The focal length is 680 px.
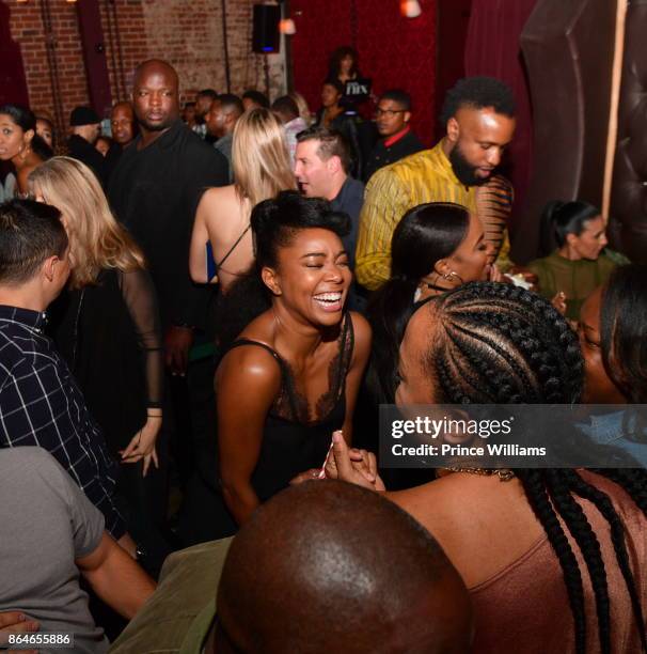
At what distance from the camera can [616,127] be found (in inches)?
142

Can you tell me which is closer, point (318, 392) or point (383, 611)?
point (383, 611)

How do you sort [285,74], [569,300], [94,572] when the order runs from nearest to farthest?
1. [94,572]
2. [569,300]
3. [285,74]

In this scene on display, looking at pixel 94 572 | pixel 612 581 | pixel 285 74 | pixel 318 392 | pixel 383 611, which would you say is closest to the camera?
pixel 383 611

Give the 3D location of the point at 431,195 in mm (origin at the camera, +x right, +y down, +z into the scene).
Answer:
(442, -537, 2766)

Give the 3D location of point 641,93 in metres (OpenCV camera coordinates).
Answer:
(1.61, -1.18, 3.44)

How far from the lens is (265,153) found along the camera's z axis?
279 cm

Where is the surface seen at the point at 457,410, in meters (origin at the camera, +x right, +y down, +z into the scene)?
(0.23, 0.14, 1.14)

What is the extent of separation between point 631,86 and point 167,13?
6.70 meters

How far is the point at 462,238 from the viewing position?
2104mm

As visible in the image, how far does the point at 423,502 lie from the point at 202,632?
1.27 feet

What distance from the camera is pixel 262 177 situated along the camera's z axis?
2.79 m

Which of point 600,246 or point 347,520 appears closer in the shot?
point 347,520

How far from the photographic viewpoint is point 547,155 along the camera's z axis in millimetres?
3803

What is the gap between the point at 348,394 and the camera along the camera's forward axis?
1944mm

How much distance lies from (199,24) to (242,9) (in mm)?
672

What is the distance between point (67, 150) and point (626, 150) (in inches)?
152

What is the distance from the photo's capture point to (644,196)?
350cm

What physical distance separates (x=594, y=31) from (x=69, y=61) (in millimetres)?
6495

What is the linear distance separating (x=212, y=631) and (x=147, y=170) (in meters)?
2.75

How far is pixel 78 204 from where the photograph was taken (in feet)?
7.11

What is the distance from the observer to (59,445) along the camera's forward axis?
5.14ft

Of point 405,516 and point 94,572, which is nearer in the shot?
point 405,516
